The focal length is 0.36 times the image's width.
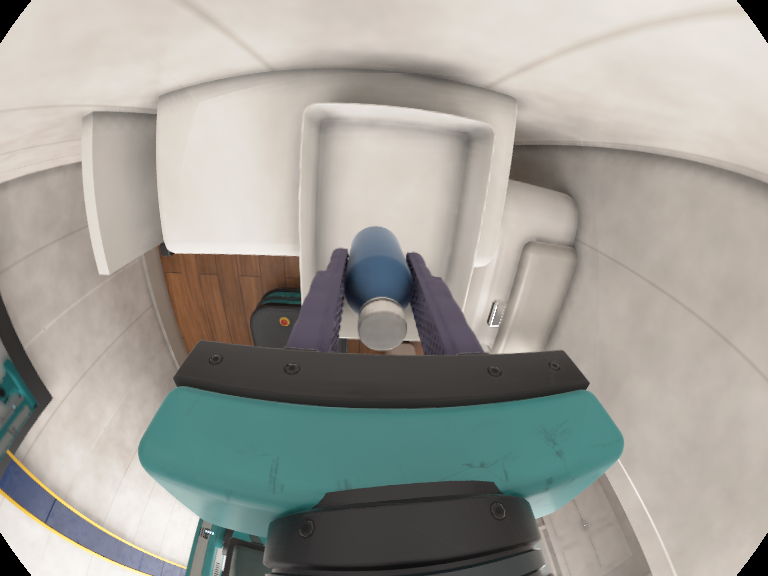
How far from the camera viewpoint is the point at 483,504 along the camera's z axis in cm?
3.3

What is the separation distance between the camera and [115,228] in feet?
1.077

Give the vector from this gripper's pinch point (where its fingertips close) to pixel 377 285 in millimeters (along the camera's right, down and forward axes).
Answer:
(2, 16, -60)

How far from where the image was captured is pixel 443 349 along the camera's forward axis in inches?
4.06

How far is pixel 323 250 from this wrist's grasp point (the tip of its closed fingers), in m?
0.211

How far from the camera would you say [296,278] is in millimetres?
1410

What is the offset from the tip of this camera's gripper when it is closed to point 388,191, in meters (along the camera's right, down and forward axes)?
(0.012, -0.116, 0.157)

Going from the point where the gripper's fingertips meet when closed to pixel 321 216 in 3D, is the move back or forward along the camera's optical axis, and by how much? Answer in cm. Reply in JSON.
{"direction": "forward", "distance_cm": 16.7}

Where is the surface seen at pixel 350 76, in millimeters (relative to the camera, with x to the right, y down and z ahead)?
(-45, -285, 291)

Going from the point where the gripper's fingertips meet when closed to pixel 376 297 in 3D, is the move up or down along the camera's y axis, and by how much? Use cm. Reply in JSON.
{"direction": "down", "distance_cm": 2.2}

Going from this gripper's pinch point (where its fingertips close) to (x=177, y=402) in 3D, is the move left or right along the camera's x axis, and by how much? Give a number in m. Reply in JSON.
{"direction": "left", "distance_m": 0.046}

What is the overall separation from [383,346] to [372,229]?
0.119 meters

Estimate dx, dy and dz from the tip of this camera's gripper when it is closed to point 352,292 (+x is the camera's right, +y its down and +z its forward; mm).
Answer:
(-13, 20, -50)

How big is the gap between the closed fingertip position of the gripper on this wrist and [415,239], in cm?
20.5

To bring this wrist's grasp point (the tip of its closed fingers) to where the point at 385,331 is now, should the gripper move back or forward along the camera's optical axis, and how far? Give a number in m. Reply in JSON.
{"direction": "back", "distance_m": 0.078}

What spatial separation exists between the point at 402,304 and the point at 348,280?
0.035m

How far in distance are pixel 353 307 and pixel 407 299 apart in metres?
0.032

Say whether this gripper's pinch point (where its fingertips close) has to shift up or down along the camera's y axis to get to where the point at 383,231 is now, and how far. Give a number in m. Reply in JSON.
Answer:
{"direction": "up", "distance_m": 0.028}

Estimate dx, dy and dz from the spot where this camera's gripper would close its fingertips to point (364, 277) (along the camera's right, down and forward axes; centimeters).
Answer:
(-0.5, 1.2, -5.4)

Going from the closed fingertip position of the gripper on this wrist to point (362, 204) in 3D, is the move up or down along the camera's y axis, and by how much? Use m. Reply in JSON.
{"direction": "up", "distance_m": 0.099}
